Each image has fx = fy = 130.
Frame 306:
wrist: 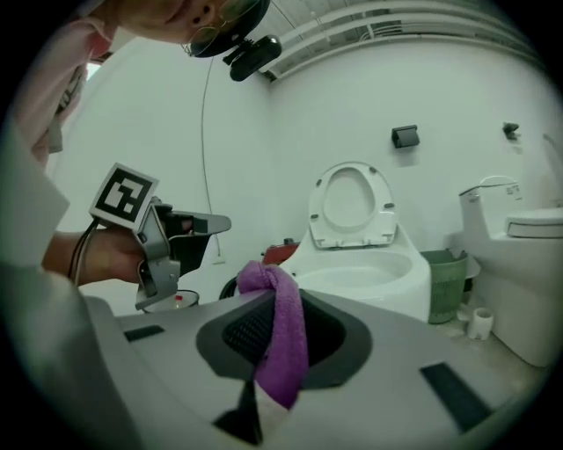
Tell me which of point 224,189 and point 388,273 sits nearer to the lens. point 388,273
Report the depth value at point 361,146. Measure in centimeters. 82.5
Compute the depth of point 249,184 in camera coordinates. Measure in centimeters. 97.3
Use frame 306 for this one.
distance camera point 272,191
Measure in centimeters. 118.9
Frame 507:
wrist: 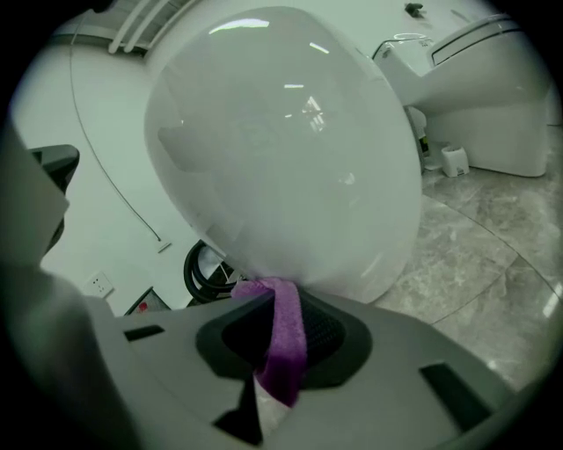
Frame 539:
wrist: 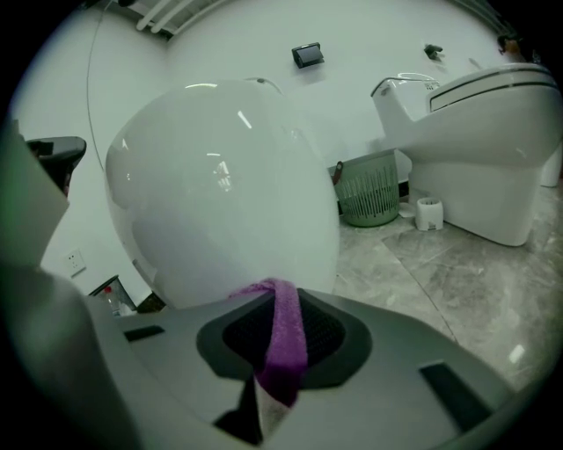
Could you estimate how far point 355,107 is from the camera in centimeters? 59.6
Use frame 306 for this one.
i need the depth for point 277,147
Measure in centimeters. 125.0
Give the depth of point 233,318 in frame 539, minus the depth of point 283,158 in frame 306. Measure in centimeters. -114.8
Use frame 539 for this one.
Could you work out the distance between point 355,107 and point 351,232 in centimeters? 75.0
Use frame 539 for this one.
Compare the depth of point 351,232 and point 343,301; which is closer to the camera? point 343,301
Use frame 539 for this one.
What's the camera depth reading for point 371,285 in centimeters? 29.2
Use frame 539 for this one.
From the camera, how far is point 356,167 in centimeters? 45.2
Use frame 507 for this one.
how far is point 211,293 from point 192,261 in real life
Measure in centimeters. 18.0
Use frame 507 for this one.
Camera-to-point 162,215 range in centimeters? 54.3
